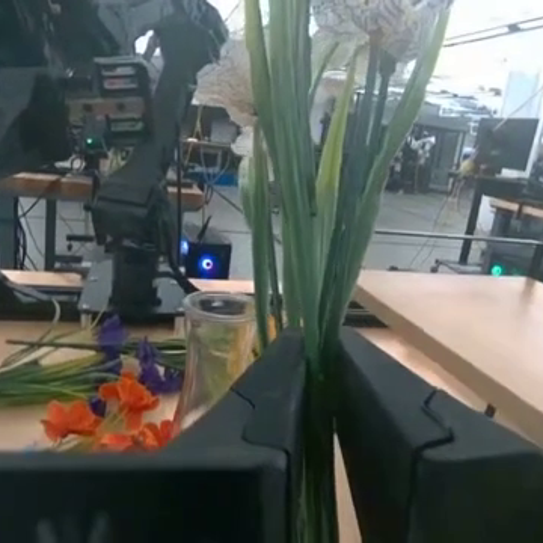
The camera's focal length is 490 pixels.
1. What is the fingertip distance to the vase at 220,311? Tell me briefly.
Approximately 7.7 in.
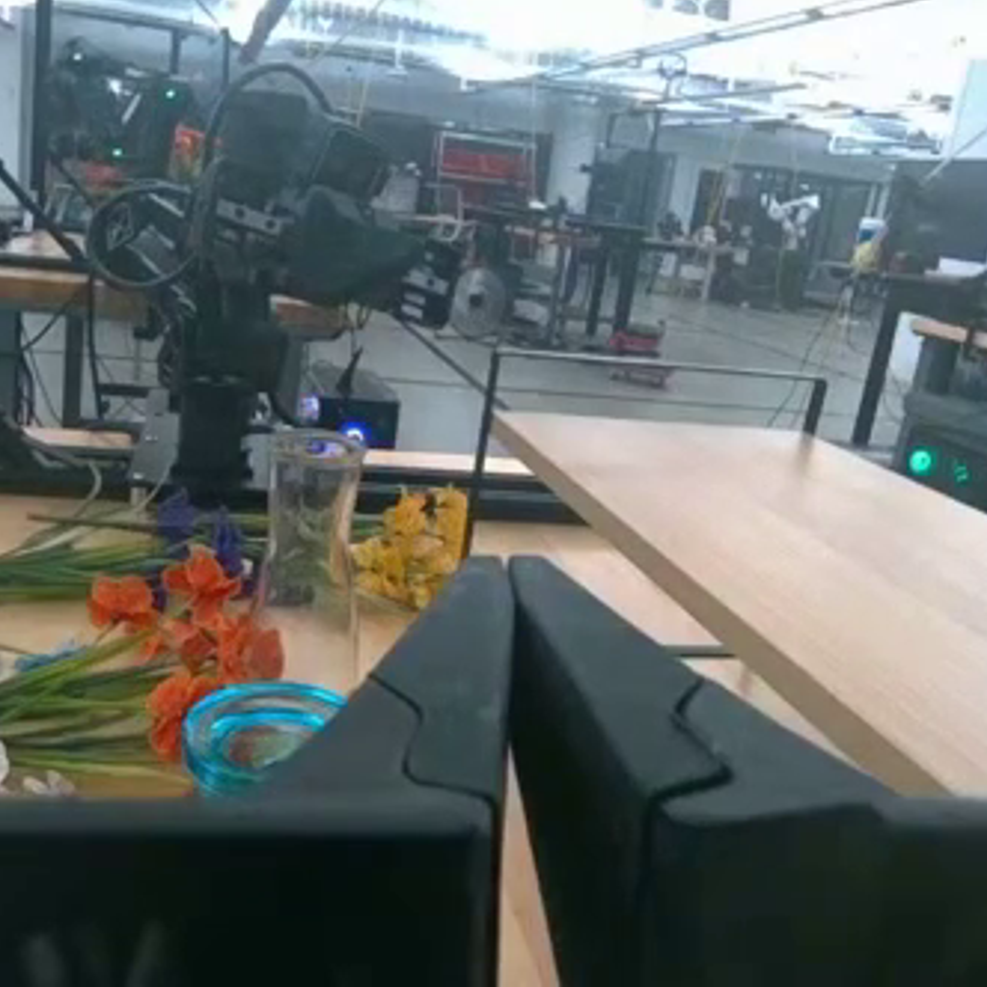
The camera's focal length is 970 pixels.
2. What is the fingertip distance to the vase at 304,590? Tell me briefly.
Approximately 15.7 in.
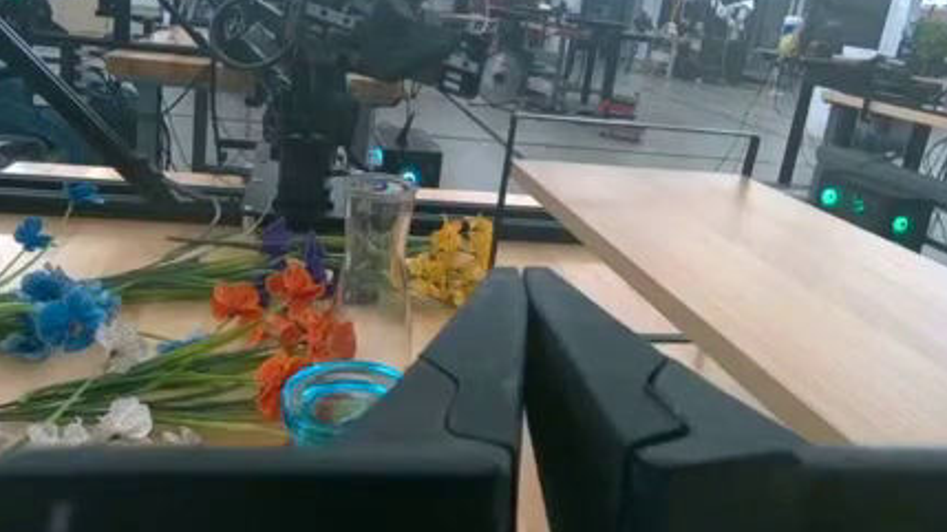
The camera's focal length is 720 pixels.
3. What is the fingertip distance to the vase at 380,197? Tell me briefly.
Approximately 15.5 in.
